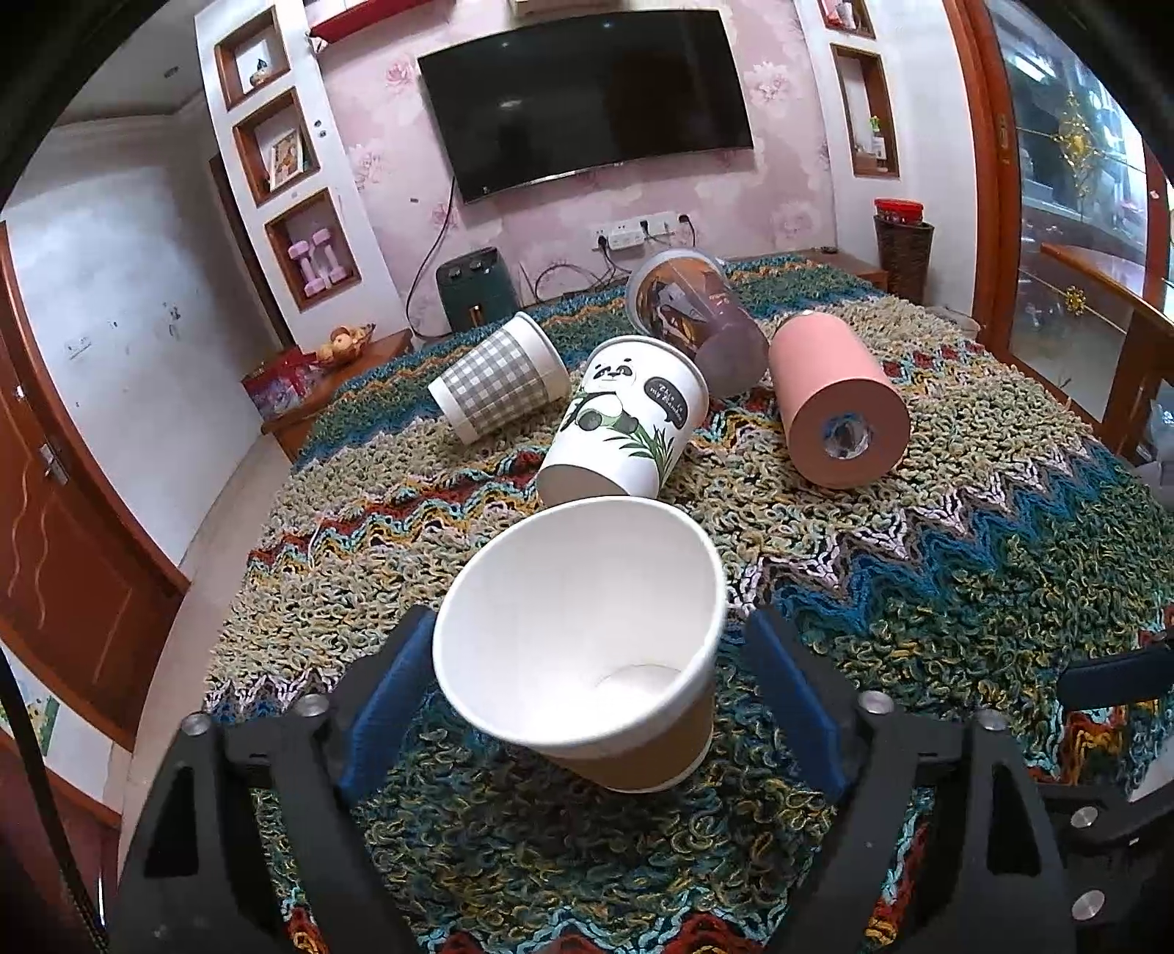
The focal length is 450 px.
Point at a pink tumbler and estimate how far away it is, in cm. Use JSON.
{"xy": [836, 401], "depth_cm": 17.9}
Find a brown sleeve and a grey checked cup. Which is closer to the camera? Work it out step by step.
Brown sleeve: at (657, 761), depth ~ 9.8 cm
Grey checked cup: at (494, 386), depth ~ 28.8 cm
Compare the depths: 9.8 < 28.8
Answer: brown sleeve
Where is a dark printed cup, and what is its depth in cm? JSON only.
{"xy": [690, 323], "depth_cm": 26.9}
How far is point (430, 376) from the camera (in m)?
0.45
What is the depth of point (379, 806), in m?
0.14
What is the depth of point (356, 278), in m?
1.33
